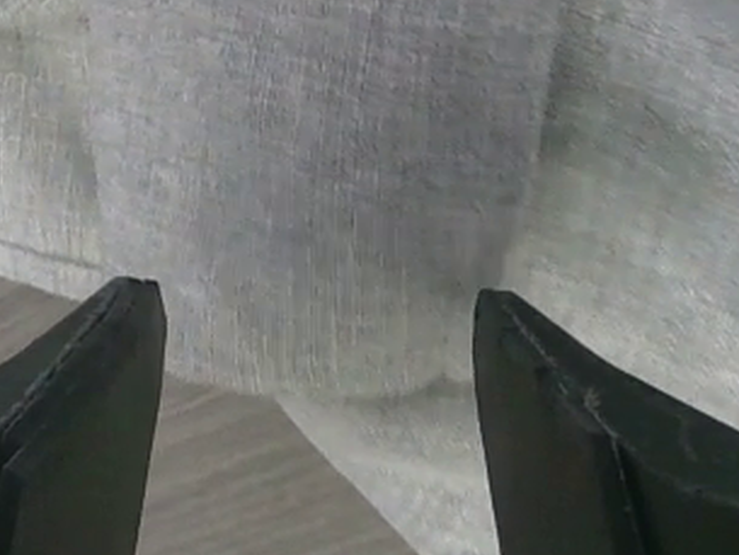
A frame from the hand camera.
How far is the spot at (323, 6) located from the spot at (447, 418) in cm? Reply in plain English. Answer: About 8.9cm, straight-line.
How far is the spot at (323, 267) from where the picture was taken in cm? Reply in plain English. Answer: Its depth is about 18.0cm.
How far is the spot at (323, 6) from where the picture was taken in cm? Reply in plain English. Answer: Estimated at 16.4cm.
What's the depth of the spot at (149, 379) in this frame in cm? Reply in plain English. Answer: About 14.0cm.
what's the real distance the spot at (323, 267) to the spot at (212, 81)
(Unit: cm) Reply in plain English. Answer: Straight line: 4.1cm.
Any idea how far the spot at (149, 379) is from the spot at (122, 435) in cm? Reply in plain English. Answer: Estimated: 2.0cm.
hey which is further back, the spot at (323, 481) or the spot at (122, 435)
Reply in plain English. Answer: Farther: the spot at (323, 481)
